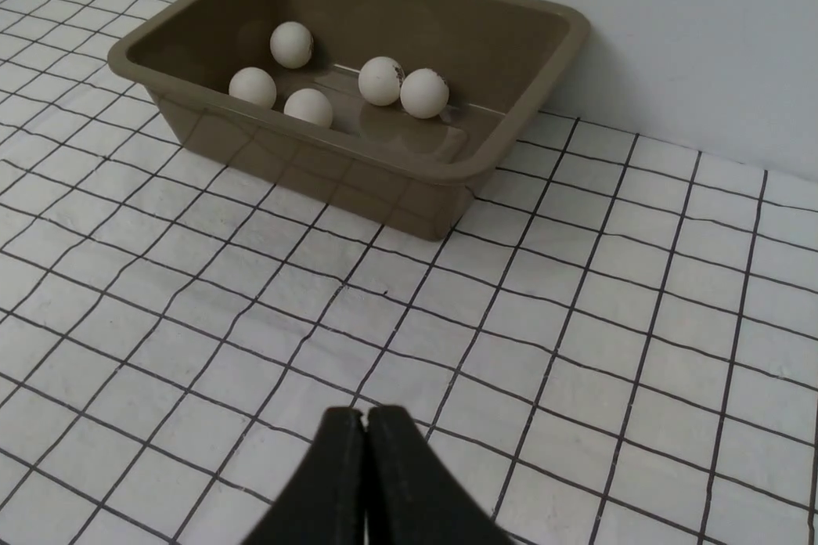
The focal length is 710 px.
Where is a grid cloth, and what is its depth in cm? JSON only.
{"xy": [112, 312], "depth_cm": 48.6}
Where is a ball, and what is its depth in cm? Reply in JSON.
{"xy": [290, 37], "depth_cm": 64.9}
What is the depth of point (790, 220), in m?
0.513
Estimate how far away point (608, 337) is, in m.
0.451
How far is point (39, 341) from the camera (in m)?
0.473
